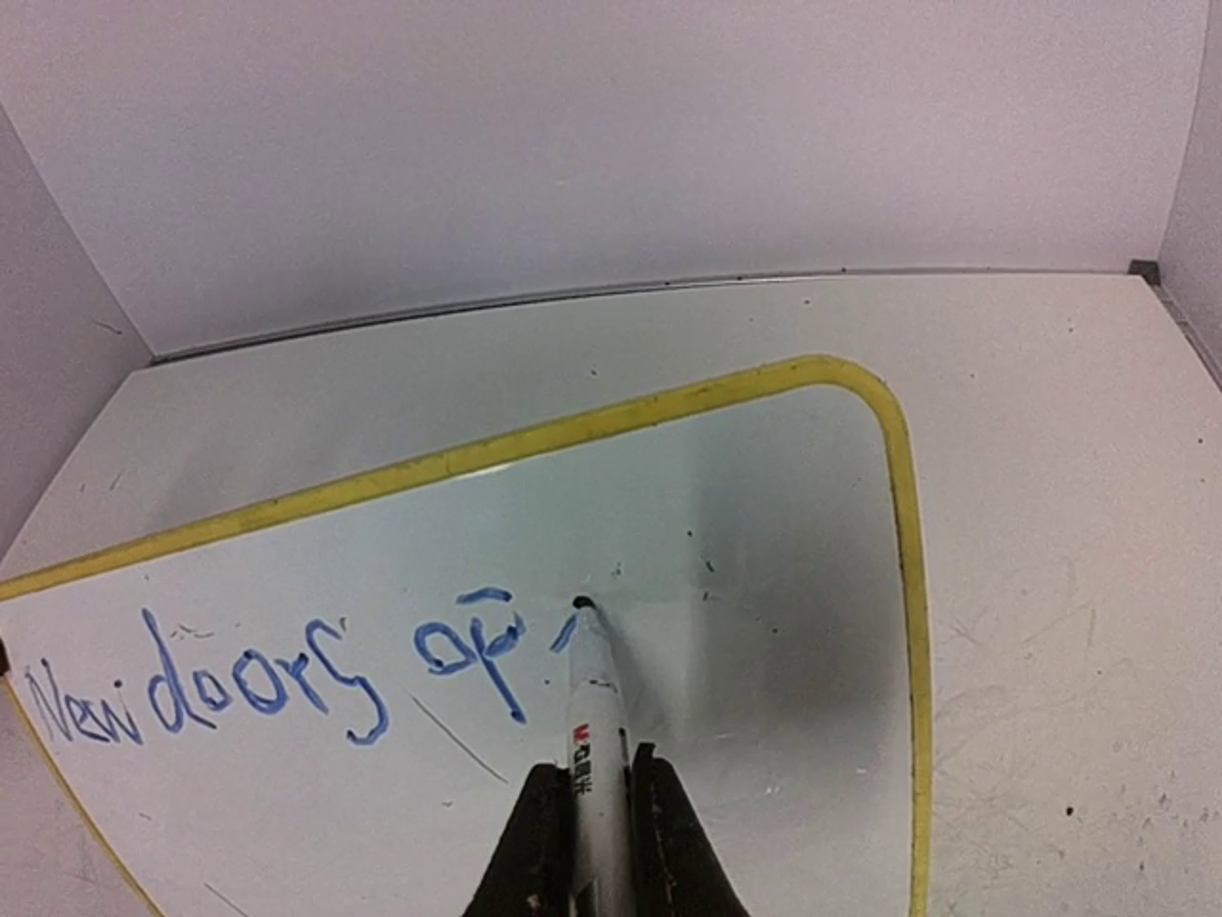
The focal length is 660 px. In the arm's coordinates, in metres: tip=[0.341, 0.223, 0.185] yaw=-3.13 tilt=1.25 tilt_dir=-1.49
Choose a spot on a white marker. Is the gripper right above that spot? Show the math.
White marker: pixel (596, 707)
Where the gripper would land: (710, 909)
Offset right in the image ~ -0.003 m
Offset up in the image ~ 0.016 m
Image right, in the arm's axes = (cos(yaw), sin(yaw)) = (cos(-3.13), sin(-3.13)) = (-1.000, -0.012)
Image up, in the arm's axes = (-sin(yaw), cos(yaw)) = (0.012, -1.000)
Move = offset right * image right + offset up * image up = -0.003 * (-1.000, -0.012) + 0.016 * (0.012, -1.000) = (0.003, -0.016) m
Goal = tip + move = (0.341, 0.223) + (0.003, -0.016) = (0.344, 0.207) m
Length of the move = sqrt(0.003**2 + (-0.016)**2) = 0.016 m
Lined up (within 0.02 m)? 0.016 < 0.02, so yes
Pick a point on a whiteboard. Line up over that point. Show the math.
Whiteboard: pixel (298, 715)
Where the gripper would land: (710, 909)
Offset right in the image ~ -0.093 m
Offset up in the image ~ 0.033 m
Image right, in the arm's axes = (cos(yaw), sin(yaw)) = (cos(-3.13), sin(-3.13)) = (-1.000, -0.012)
Image up, in the arm's axes = (-sin(yaw), cos(yaw)) = (0.012, -1.000)
Move = offset right * image right + offset up * image up = -0.093 * (-1.000, -0.012) + 0.033 * (0.012, -1.000) = (0.093, -0.032) m
Goal = tip + move = (0.341, 0.223) + (0.093, -0.032) = (0.434, 0.191) m
Length of the move = sqrt(0.093**2 + (-0.032)**2) = 0.098 m
Lined up to begin with (within 0.02 m)? 0.098 >= 0.02, so no
